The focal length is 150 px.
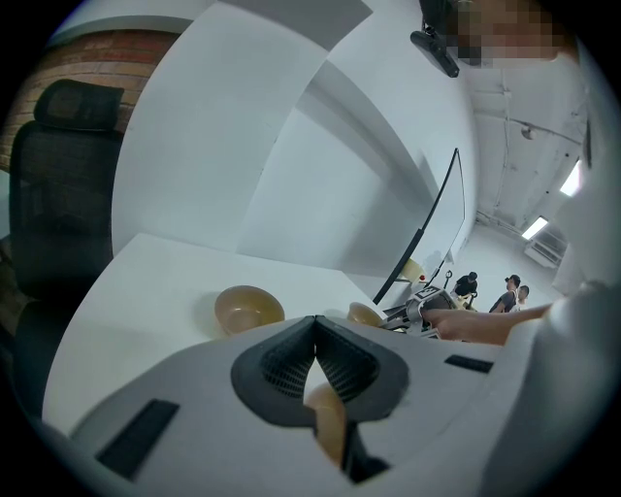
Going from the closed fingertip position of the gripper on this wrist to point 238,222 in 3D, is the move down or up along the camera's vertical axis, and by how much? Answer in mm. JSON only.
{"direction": "up", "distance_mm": 123}

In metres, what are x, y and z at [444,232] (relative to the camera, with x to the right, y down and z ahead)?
(1.357, -0.142, 1.199)

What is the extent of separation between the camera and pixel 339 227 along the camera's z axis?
835mm

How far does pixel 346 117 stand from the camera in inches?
21.35

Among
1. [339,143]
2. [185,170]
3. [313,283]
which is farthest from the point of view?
[339,143]

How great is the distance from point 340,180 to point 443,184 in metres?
0.598

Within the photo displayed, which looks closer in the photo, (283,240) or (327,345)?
(327,345)

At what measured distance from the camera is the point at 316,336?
95mm

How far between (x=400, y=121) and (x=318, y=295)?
2.776ft

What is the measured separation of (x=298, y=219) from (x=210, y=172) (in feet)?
1.440

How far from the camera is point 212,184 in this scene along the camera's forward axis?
1.066ft

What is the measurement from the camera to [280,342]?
0.067 metres

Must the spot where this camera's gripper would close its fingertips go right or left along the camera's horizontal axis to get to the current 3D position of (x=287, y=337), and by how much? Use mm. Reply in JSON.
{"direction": "left", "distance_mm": 22}

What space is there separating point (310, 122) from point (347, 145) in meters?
0.212

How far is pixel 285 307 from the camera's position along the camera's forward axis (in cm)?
34.3

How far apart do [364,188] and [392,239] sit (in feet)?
1.958

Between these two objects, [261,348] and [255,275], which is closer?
[261,348]

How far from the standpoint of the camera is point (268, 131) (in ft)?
1.051

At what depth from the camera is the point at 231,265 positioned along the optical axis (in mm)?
381

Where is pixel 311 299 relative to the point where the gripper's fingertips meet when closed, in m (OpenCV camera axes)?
(-0.010, 0.105, 0.312)

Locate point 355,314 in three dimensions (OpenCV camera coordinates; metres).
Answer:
(0.116, 0.184, 0.367)

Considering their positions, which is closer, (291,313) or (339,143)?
(291,313)

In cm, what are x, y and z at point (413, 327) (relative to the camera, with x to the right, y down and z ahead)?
(20.5, 16.5, 24.0)

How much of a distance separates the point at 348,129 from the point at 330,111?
0.410 feet

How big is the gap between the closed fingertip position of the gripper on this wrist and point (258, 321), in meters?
0.198

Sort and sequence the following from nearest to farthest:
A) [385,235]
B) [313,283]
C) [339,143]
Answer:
[313,283] < [339,143] < [385,235]

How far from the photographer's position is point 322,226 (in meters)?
0.781
